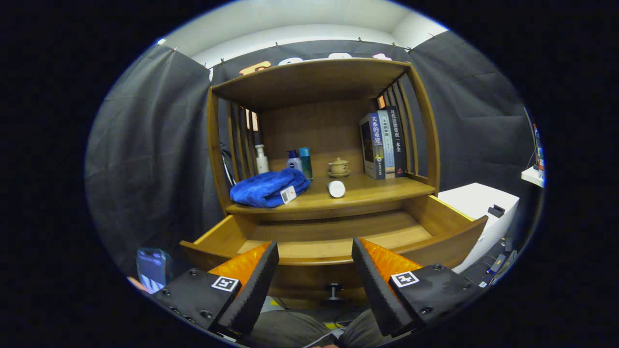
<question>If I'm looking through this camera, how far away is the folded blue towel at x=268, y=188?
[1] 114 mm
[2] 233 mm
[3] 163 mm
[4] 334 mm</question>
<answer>[4]</answer>
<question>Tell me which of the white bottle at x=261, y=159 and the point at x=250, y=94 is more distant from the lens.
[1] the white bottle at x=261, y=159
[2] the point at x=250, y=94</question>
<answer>[1]</answer>
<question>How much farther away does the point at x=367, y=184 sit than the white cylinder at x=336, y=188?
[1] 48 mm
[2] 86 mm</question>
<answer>[2]</answer>
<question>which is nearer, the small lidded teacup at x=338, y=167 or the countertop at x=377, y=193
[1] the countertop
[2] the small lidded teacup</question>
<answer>[1]</answer>
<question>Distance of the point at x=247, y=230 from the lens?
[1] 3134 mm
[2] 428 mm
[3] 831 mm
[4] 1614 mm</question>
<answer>[2]</answer>
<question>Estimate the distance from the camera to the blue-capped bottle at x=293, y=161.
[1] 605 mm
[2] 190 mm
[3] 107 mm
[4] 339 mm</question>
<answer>[1]</answer>
